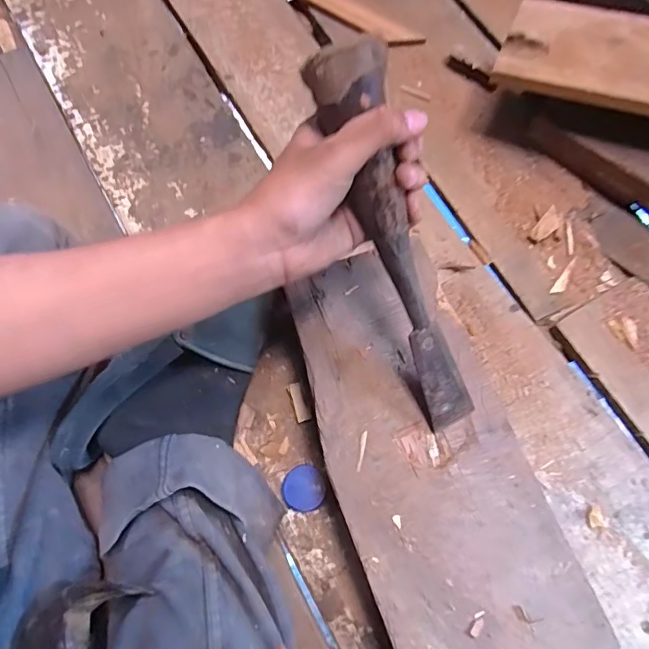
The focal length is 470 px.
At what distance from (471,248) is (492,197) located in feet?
0.237

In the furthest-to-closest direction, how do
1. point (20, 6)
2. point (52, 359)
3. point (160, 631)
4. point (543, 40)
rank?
1. point (20, 6)
2. point (543, 40)
3. point (160, 631)
4. point (52, 359)

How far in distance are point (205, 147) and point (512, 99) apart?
1.238 feet

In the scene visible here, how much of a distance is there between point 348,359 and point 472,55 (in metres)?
0.448

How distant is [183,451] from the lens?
353 millimetres

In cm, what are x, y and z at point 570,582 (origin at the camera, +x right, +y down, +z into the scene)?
(17.0, 17.9, 32.8)

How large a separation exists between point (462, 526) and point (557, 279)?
0.954ft

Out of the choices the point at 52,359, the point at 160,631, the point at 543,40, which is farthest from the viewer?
the point at 543,40

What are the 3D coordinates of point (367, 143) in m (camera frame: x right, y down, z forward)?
(0.024, -0.099, 0.258)

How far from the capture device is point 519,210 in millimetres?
530

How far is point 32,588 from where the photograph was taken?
0.342 metres

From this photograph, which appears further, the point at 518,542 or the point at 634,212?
the point at 634,212

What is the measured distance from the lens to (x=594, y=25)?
0.487 meters

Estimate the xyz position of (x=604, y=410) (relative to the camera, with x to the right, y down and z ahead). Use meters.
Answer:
(0.269, 0.082, 0.455)

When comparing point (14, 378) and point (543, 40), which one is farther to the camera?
point (543, 40)

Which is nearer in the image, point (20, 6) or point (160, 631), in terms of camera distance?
point (160, 631)

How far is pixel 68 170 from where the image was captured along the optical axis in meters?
0.550

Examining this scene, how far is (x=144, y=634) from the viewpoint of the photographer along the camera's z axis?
0.321 metres

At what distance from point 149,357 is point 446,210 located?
350mm

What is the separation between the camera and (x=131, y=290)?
0.260 m

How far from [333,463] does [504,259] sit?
0.982 ft

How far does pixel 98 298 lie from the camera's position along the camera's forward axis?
0.840 feet

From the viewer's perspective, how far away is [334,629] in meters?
0.398
